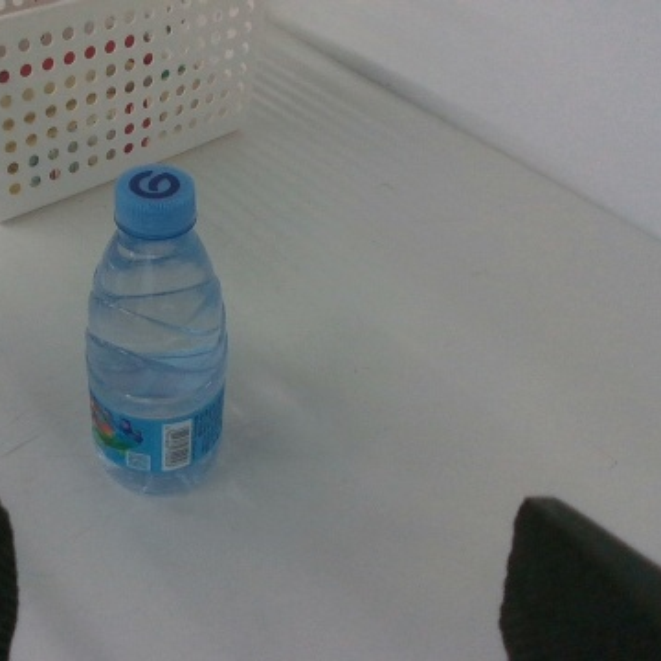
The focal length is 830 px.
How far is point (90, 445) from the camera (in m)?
0.443
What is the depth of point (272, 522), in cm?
41.2
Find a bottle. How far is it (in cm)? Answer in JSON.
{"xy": [155, 302], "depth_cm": 32.6}
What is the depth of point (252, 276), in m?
0.554
